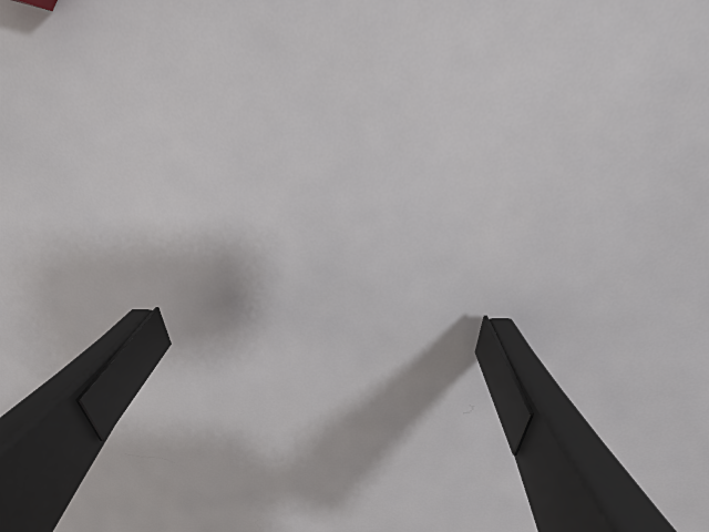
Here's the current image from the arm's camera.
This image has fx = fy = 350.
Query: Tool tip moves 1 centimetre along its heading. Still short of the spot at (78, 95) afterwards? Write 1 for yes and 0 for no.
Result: 1
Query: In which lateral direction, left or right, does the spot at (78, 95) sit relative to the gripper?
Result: Left.
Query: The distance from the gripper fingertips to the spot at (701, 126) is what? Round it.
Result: 10 centimetres.
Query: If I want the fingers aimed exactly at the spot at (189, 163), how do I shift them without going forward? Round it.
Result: 4 centimetres left and 4 centimetres up.
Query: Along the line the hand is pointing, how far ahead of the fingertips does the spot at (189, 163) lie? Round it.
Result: 2 centimetres.
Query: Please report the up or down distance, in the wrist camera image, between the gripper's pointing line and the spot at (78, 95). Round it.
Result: 6 centimetres up.
